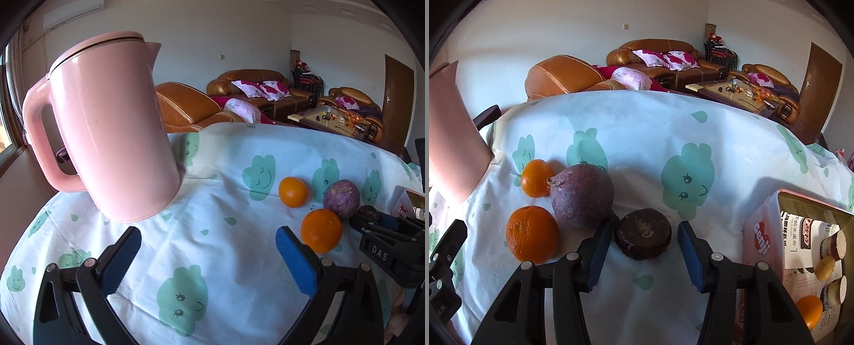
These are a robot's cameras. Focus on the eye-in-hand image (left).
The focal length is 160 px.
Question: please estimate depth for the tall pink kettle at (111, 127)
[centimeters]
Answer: 12.6 cm.

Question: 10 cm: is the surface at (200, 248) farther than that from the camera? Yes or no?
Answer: yes

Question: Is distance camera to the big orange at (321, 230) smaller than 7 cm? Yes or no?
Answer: no

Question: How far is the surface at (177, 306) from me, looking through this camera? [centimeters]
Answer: Approximately 10.5 cm.

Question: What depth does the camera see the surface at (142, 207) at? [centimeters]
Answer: Approximately 18.4 cm.

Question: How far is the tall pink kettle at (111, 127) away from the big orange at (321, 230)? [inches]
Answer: About 8.5 in apart.

